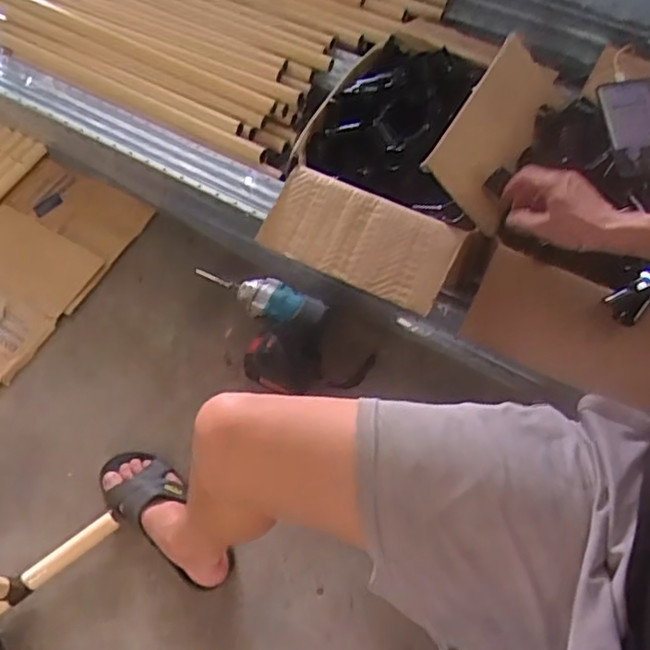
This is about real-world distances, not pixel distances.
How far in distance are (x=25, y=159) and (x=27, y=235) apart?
0.165m

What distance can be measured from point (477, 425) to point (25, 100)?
100.5cm

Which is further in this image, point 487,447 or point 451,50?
point 451,50

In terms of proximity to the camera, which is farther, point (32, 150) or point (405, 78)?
point (32, 150)

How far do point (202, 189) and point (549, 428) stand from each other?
0.738 meters

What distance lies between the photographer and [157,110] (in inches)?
44.63

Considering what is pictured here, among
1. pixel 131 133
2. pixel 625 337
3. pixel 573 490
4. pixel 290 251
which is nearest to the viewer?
pixel 573 490

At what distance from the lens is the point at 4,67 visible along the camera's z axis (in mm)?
1187

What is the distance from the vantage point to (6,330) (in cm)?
111.1

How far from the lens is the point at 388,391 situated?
111.3 cm

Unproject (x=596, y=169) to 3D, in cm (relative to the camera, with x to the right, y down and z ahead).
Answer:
(36.7, -21.0, 88.9)

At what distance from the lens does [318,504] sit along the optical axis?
0.563 meters

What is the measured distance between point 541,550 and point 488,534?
1.72 inches

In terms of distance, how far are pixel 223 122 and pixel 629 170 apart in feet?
2.100

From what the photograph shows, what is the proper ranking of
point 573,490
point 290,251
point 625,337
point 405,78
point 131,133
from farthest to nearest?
point 131,133 > point 405,78 > point 290,251 > point 625,337 > point 573,490

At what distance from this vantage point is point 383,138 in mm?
945

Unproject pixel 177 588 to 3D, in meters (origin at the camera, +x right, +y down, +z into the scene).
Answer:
(-0.209, 0.374, 0.935)

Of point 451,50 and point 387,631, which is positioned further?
point 451,50

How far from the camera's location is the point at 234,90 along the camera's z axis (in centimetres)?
111.3

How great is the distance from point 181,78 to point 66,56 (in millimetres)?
219

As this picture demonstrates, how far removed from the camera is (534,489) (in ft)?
1.670

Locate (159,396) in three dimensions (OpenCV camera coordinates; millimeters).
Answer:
(-274, 118, 1090)

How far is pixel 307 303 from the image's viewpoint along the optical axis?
86.6cm
